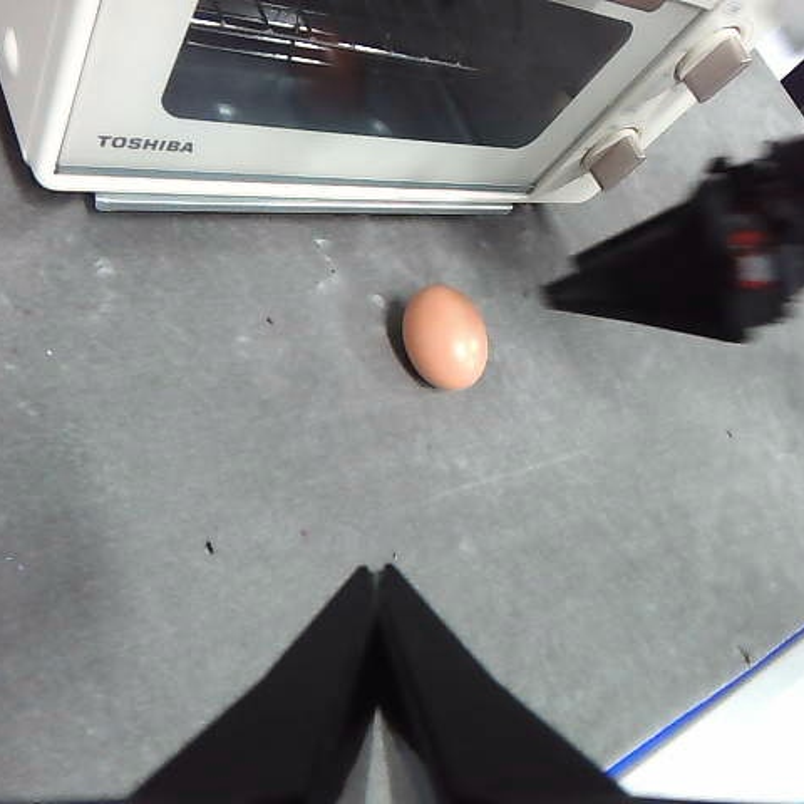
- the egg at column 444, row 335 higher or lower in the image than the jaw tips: higher
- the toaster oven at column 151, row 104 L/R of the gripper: left
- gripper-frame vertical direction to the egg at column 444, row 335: down
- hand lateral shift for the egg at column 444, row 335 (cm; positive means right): 3.4
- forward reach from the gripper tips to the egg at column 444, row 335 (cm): 27.7
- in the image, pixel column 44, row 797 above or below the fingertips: below
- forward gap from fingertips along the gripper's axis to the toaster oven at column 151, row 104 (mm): 211
